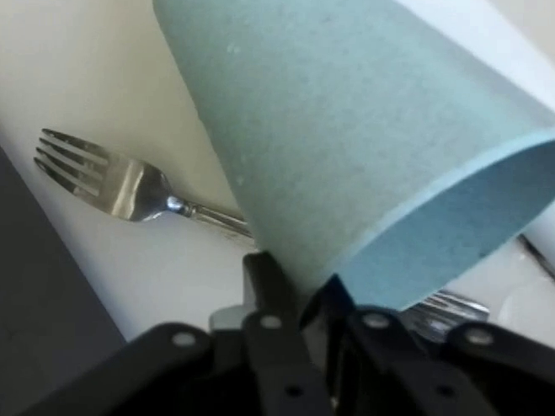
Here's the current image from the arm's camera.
Q: Please tell me the depth of the pale bench @ [13, 27] as seen from the camera. Roughly is fine.
A: Looks like 11 in.
Q: How far back from the lens is the silver metal fork @ [141, 191]? Roughly is fine.
A: Looks like 10 in.
Q: Where along the depth axis is the spot at pixel [360, 318], counting from the camera? Roughly is fine.
A: Roughly 5 in from the viewpoint.
